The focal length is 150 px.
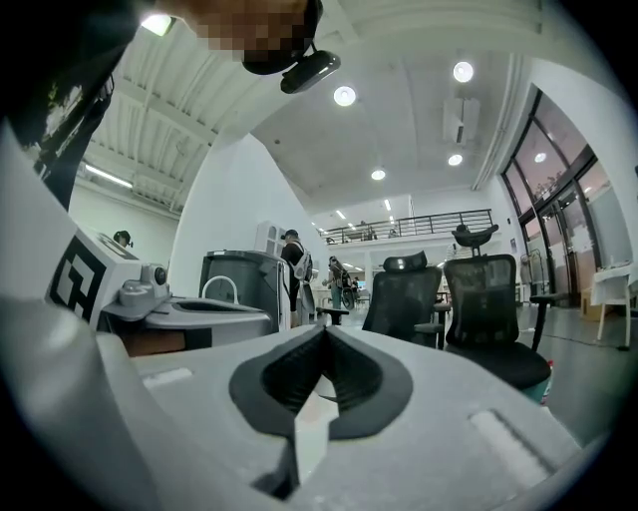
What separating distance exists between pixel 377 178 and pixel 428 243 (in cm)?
291.1

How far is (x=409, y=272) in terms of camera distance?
1024 mm

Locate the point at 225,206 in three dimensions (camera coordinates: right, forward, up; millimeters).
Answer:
(-1399, 1969, 687)

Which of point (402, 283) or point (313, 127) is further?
point (313, 127)

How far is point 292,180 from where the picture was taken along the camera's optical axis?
6.455 m

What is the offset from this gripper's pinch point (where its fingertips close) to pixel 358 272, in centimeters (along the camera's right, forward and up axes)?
(179.7, 697.7, -91.1)

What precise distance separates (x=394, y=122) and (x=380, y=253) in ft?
14.663

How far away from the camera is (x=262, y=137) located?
4.320 meters

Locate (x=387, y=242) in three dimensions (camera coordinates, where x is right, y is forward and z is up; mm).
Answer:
(2427, 5275, 394)

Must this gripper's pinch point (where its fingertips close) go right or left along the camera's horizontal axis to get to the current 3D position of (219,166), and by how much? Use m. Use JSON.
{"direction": "left", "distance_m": 0.977}

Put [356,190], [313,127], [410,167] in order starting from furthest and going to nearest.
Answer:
1. [356,190]
2. [410,167]
3. [313,127]

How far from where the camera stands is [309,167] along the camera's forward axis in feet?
18.708

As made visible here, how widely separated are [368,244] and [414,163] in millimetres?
3607

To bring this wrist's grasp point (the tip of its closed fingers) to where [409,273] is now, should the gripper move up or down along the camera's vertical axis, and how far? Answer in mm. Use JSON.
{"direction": "down", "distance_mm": 103}

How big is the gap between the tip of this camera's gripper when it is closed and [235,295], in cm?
91.7

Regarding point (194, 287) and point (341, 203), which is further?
point (341, 203)

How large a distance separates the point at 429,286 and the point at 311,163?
608.1 centimetres

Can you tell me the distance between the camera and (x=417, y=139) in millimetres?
3740

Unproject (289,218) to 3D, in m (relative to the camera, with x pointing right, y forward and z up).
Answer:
(-0.712, 3.361, 0.790)

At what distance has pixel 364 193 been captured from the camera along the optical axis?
653.8 centimetres

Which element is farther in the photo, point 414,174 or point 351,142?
point 414,174

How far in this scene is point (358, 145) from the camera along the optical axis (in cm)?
449.1

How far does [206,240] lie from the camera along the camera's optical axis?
44.29 inches

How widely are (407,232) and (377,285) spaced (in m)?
5.316

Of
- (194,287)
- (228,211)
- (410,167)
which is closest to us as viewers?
(194,287)

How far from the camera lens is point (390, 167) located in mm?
5122

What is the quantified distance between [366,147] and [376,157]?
0.585 metres
